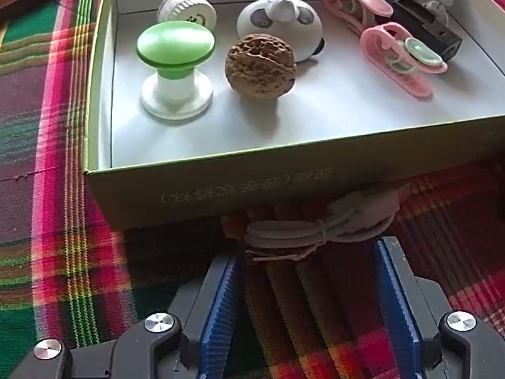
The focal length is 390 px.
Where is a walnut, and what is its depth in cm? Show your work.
Location: (259, 66)
Opposite edges: (225, 62), (296, 70)
Size in the image = √((296 − 225)² + (70 − 62)²) = 71 px
Real size ≈ 3.1 cm
Depth = focal length × real size / size in the image = 390 × 3.1 / 71 = 17.0 cm
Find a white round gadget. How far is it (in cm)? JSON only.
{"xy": [281, 23], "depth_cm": 18.9}
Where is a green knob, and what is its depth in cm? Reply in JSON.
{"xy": [175, 50], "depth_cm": 14.2}
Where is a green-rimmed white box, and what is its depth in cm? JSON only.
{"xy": [308, 175], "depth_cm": 13.3}
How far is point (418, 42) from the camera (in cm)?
19.6
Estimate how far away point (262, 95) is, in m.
0.164
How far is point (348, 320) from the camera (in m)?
0.123
